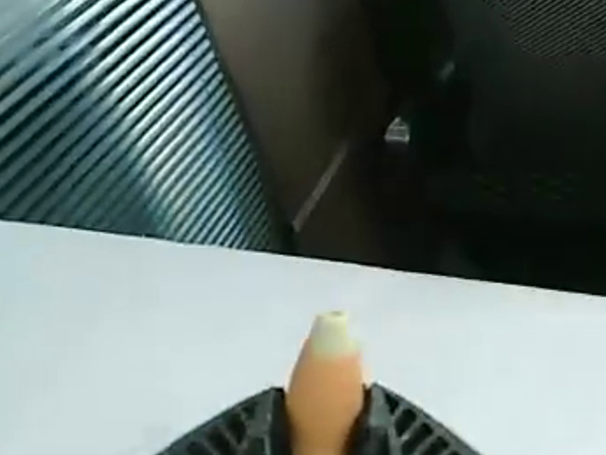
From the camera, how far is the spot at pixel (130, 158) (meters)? 1.083 meters from the camera.
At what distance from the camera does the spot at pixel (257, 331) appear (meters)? Roughly 0.513 meters from the viewpoint.
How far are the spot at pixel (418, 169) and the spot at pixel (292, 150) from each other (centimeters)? They're about 50.9 centimeters apart.
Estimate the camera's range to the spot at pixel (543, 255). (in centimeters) The spot at pixel (543, 255) sits about 77.2 centimeters away.
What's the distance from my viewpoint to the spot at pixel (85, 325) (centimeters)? About 55.1 centimeters.
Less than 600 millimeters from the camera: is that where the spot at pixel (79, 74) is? nope
